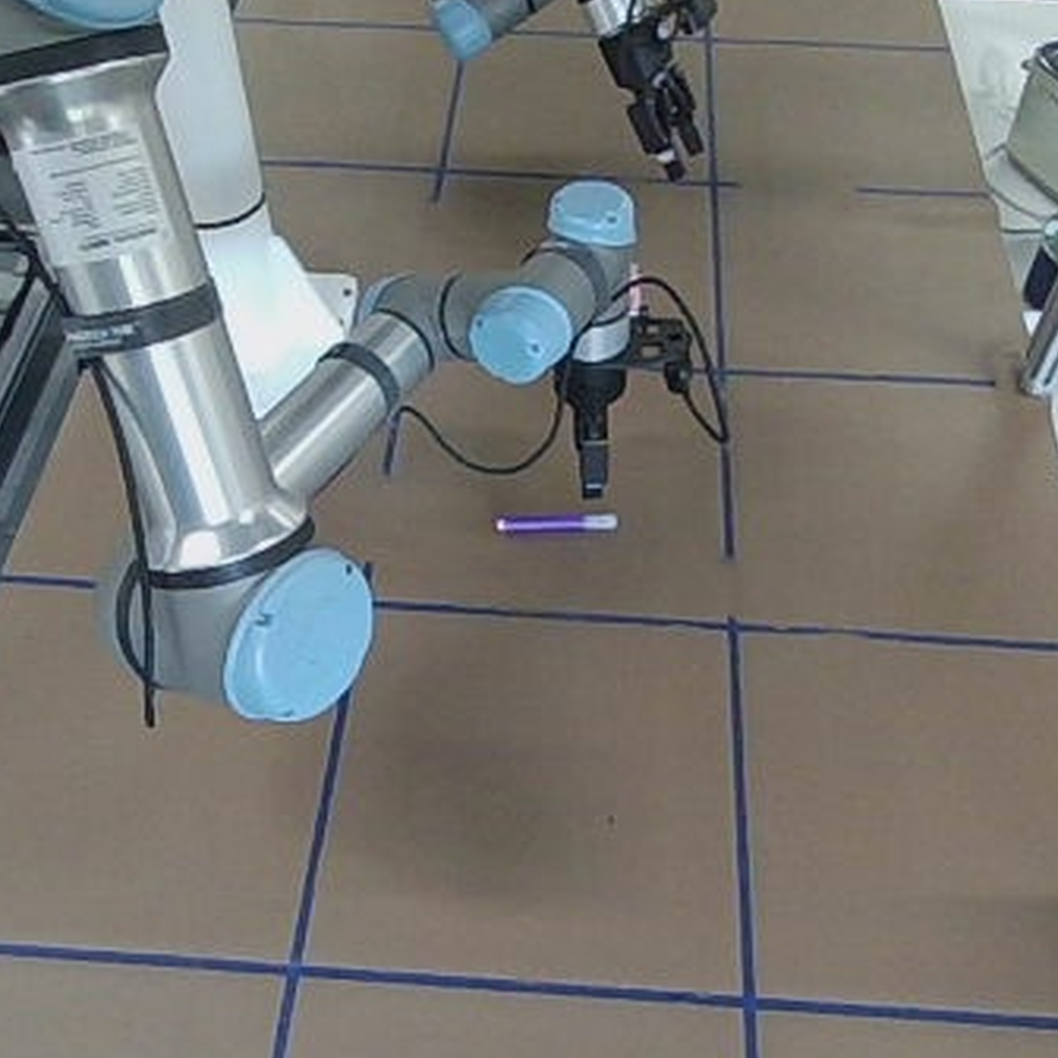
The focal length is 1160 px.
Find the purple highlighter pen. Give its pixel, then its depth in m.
(606, 521), 1.315 m
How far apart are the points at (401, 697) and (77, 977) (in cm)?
39.7
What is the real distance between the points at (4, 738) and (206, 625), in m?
0.53
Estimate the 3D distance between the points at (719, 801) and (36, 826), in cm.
65.1
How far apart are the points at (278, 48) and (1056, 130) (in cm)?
123.8
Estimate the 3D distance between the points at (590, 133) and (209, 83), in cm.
78.0
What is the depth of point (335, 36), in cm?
194.1
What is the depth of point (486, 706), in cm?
118.0
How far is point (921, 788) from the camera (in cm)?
113.4
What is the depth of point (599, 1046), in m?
0.98
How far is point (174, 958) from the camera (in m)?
1.03
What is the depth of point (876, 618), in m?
1.25
